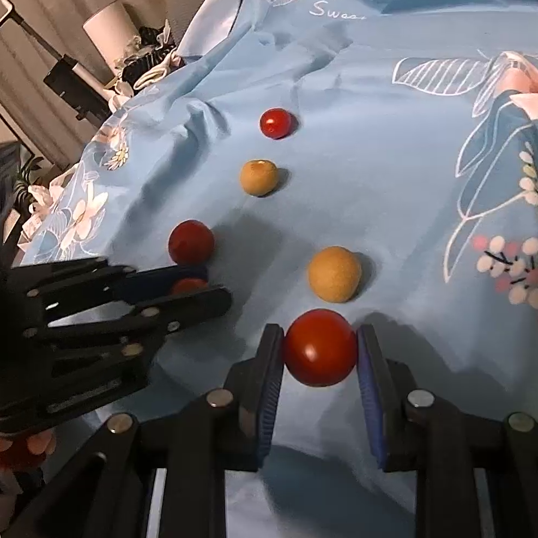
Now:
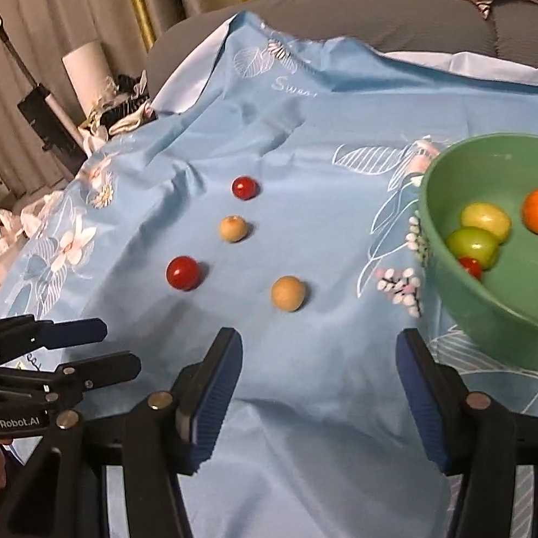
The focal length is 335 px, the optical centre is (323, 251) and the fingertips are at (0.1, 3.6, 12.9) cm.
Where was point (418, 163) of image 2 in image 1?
[513, 78]
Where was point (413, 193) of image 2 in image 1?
[518, 116]
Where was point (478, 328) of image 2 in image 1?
out of view
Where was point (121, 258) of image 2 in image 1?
[120, 229]
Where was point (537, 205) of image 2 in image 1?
out of view
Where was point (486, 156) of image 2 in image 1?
out of view
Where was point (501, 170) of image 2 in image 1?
out of view
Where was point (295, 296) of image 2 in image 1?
[345, 281]
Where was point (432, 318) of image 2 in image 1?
out of view
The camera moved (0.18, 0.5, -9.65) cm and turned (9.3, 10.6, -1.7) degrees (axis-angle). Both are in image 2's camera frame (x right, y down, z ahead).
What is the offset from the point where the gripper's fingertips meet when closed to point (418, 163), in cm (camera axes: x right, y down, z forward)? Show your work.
Match in image 1: (513, 78)
Lens distortion: too large to triangulate
Estimated depth ≈ 30.9 cm
Right of the camera ≈ 9.3 cm
Down from the camera ≈ -8.6 cm
Offset = (right, down, depth) - fingertips = (9.3, -8.6, 30.9) - (0.1, 3.6, 12.9) = (9.2, -12.2, 18.0) cm
Between the fingers? no
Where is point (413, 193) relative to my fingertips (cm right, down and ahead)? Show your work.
Match in image 1: (518, 116)
Lens distortion: too large to triangulate
Estimated depth ≈ 27.6 cm
Right of the camera ≈ 7.8 cm
Down from the camera ≈ -5.0 cm
Offset = (right, down, depth) - fingertips = (7.8, -5.0, 27.6) - (0.1, 3.6, 12.9) = (7.7, -8.6, 14.7) cm
Between the fingers? no
